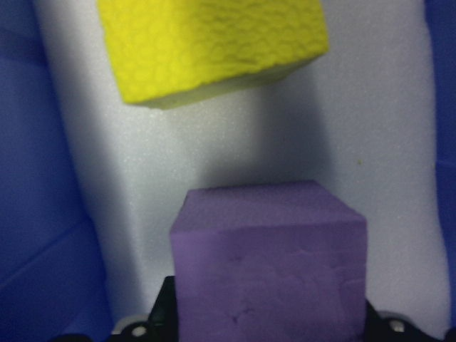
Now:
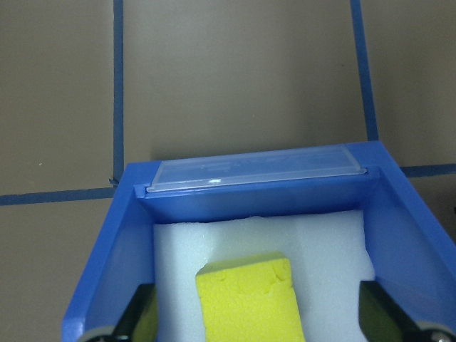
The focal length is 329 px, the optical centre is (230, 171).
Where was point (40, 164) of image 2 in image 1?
out of view
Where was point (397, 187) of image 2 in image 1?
out of view
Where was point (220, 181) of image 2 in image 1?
out of view
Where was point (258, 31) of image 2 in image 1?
out of view
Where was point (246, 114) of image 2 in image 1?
out of view
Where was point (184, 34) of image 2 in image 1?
out of view
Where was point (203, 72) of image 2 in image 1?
out of view
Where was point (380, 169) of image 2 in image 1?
out of view
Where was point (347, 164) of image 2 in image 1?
out of view
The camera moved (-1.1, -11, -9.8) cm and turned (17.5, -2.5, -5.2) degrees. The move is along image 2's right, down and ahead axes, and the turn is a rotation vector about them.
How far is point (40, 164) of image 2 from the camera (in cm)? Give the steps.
In image 1: out of view, so can't triangulate
Depth by eye ≈ 31.5 cm
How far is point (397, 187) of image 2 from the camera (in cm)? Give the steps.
In image 1: out of view, so can't triangulate
Depth by eye ≈ 20.8 cm
